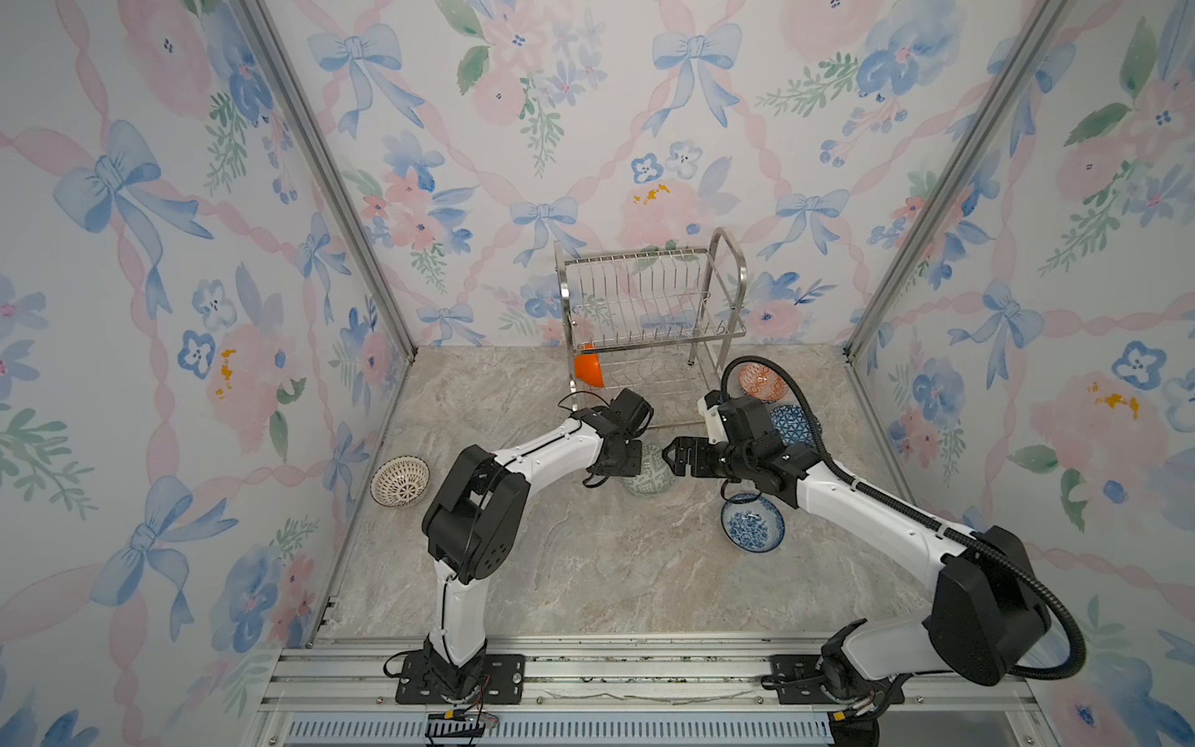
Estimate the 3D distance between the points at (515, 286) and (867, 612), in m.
0.98
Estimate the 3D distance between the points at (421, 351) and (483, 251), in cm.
35.7
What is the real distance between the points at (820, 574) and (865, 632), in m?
0.24
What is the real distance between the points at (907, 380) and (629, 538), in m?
0.72
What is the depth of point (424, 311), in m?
1.17
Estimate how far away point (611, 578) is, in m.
0.86
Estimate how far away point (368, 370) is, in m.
1.08
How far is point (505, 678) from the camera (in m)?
0.75
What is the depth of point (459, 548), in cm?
51.0
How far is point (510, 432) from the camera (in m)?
1.06
